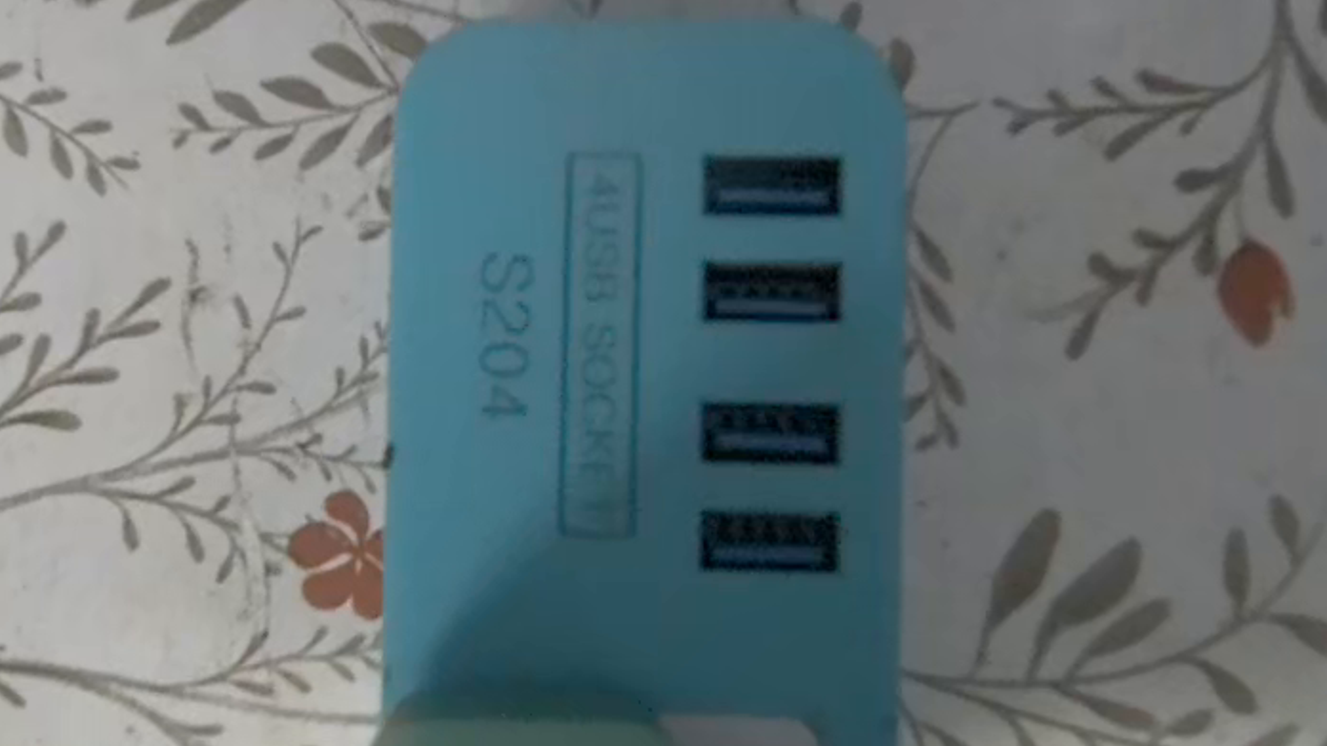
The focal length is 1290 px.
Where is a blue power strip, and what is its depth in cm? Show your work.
Location: (641, 544)
Opposite edges: (387, 596), (896, 602)
Span in the image = √((896 - 387)² + (602 - 596)²) = 509 px
Physical span ≈ 4.8 cm
Depth = focal length · physical span / span in the image = 1290 · 4.8 / 509 = 12.2 cm
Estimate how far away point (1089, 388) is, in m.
0.149
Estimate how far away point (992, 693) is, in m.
0.149
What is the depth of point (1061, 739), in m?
0.148
